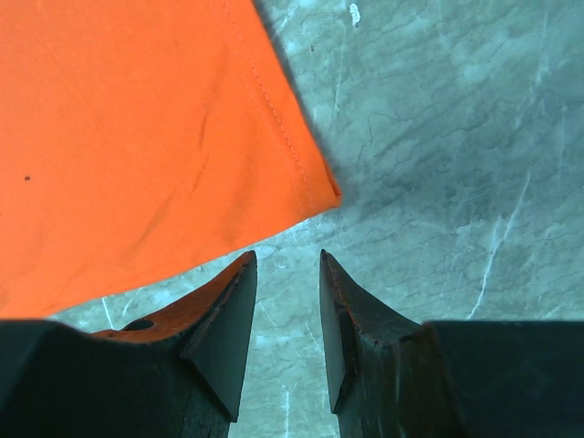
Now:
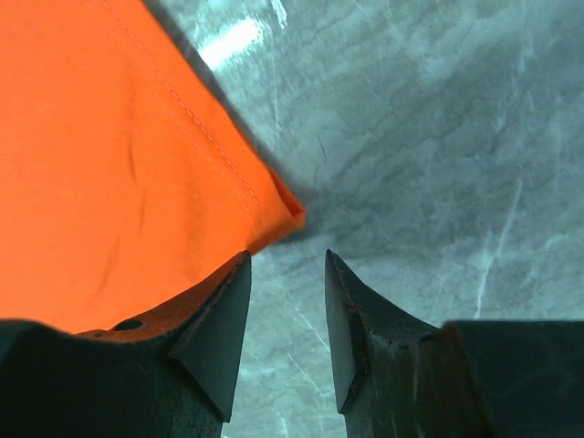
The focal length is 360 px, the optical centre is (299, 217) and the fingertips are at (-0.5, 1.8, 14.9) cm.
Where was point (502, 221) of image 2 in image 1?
[511, 208]
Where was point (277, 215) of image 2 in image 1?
[320, 193]
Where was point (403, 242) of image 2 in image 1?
[426, 219]
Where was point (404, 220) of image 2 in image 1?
[429, 199]
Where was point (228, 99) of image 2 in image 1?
[298, 80]
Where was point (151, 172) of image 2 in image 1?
[217, 141]
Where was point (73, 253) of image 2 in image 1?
[123, 205]
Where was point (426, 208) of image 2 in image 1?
[449, 190]
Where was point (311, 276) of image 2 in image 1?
[340, 245]
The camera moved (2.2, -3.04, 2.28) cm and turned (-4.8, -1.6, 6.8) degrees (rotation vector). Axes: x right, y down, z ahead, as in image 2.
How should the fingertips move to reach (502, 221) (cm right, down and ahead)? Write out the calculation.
Match in image 1: (511, 208)
Lens distortion: small
With the camera's turn undone = (511, 208) rotated by (4.8, 1.6, -6.8) degrees = (522, 151)
Shift in y = 151 - 221 = -70 px
Pixels from centre = 151 - 217 = -66 px
Depth = (focal length * move down - pixels from centre * move ahead) / shift = (360 * (-3.04) - (-66) * 2.28) / (-70) = (-1094.4 - (-150.48)) / (-70) = -943.92 / (-70) = 13.5 cm
Right of the camera ≈ 7.8 cm
Down from the camera ≈ 0.2 cm
From the fingertips = (right, down, depth) - fingertips = (7.8, 0.2, 13.5) - (-0.5, 1.8, 14.9) = (8.3, -1.6, -1.4) cm
Would the fingertips close on that exact spot? no
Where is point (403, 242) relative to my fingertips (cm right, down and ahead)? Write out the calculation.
Match in image 1: (426, 219)
Lens distortion: small
With the camera's turn undone = (426, 219) rotated by (4.8, 1.6, -6.8) degrees = (436, 173)
Shift in y = 173 - 242 = -69 px
Pixels from centre = 173 - 217 = -44 px
Depth = (focal length * move down - pixels from centre * move ahead) / shift = (360 * (-3.04) - (-44) * 2.28) / (-69) = (-1094.4 - (-100.32)) / (-69) = -994.08 / (-69) = 14.4 cm
Right of the camera = (x - centre x) * depth / focal length = (403 - 299) * 14.4 / 360 = 4.2 cm
Down from the camera = (y - centre y) * depth / focal length = (242 - 217) * 14.4 / 360 = 1.0 cm
From the fingertips = (right, down, depth) - fingertips = (4.2, 1.0, 14.4) - (-0.5, 1.8, 14.9) = (4.7, -0.8, -0.5) cm
Would the fingertips close on that exact spot? maybe
